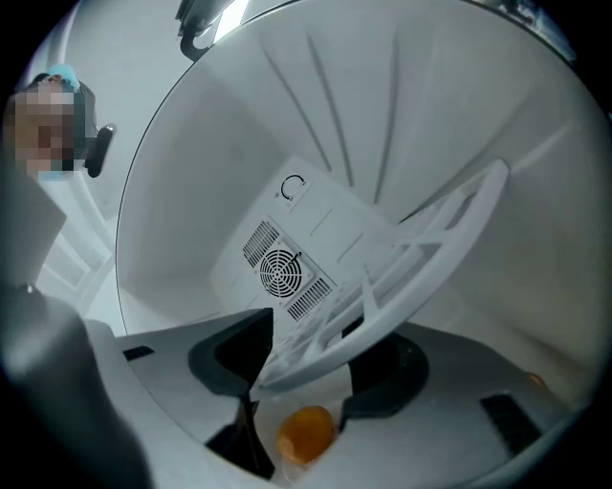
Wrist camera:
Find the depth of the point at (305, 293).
About 22.2 centimeters from the camera.
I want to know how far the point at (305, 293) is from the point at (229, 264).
17.9 centimeters or so.
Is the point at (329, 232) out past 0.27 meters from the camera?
no
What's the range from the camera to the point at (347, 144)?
I'd say 10.1 centimeters.
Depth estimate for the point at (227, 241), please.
Around 28.5 centimeters.
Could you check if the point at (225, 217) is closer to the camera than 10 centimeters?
no
